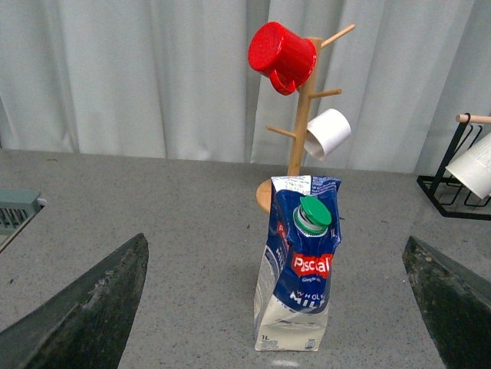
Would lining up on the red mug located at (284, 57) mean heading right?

yes

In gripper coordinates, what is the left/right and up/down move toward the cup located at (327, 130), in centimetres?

right by 13 cm, then down by 10 cm

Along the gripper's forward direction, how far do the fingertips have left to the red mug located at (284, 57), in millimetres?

348 mm

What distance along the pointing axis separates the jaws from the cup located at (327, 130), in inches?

16 in

